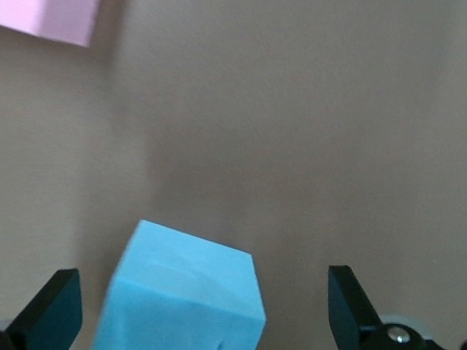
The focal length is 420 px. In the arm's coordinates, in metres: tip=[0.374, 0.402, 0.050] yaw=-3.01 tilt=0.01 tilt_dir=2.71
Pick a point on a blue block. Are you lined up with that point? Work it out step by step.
Blue block: at (182, 317)
Where the gripper would land: (209, 224)
Offset right in the picture ~ -0.009 m
Offset up in the picture ~ -0.013 m
Picture right, in the arm's axes = (cos(yaw), sin(yaw)) = (cos(-3.01), sin(-3.01)) = (-0.991, -0.131)
Picture up, in the arm's axes = (-sin(yaw), cos(yaw)) = (0.131, -0.991)
Move = offset right * picture right + offset up * picture up = -0.009 * (-0.991, -0.131) + (-0.013) * (0.131, -0.991) = (0.007, 0.014) m
New position = tip + move = (0.374, 0.402) + (0.007, 0.014) = (0.381, 0.416) m
Distance to move = sqrt(0.007**2 + 0.014**2) = 0.016 m
Lined up (within 0.02 m)? 0.016 < 0.02, so yes
